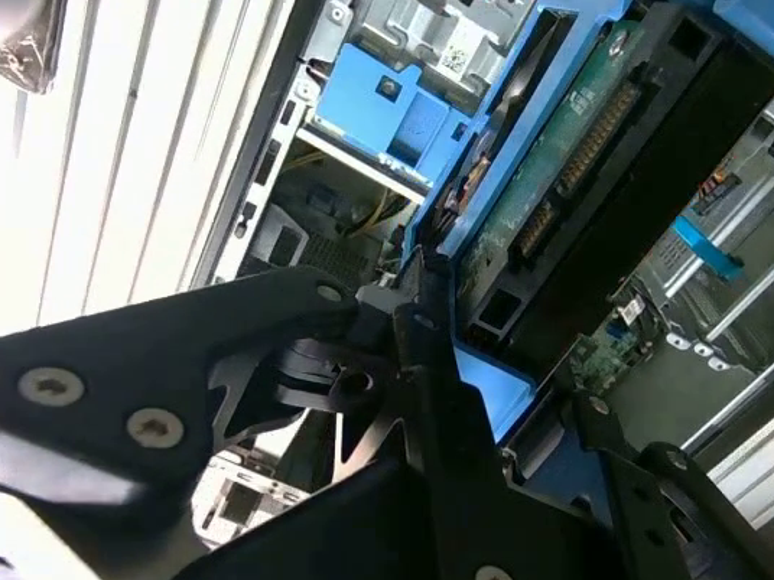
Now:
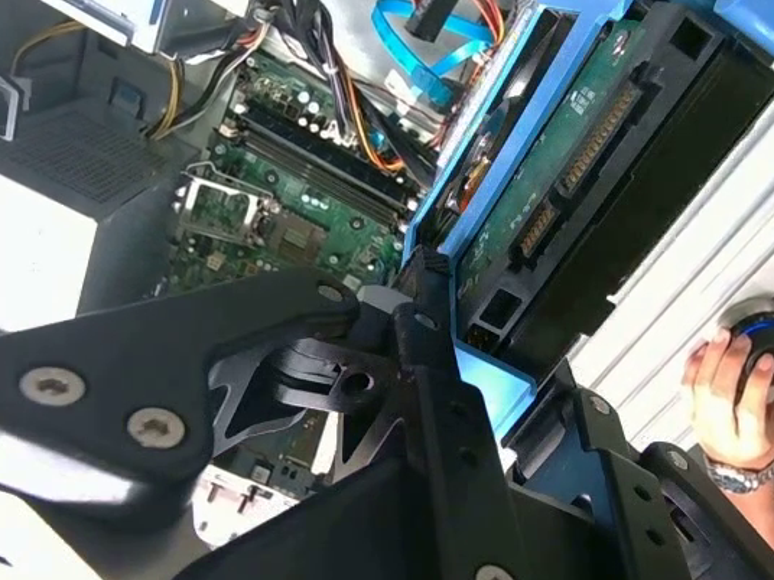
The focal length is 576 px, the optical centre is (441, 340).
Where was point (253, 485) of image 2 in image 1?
hidden
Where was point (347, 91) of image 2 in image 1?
hidden
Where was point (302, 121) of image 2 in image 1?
hidden
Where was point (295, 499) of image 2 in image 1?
hidden
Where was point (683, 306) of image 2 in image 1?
out of view
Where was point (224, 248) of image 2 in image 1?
hidden
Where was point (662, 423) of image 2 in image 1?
[771, 478]
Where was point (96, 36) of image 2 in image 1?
[304, 144]
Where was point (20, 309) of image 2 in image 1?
hidden
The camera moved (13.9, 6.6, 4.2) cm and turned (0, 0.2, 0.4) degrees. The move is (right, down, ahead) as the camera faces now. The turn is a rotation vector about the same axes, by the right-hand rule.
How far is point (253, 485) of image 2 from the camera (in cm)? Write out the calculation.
In image 1: hidden, so can't triangulate
Estimated depth ~ 42.0 cm
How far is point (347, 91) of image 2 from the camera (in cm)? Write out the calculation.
In image 1: hidden, so can't triangulate
Estimated depth ~ 36.1 cm
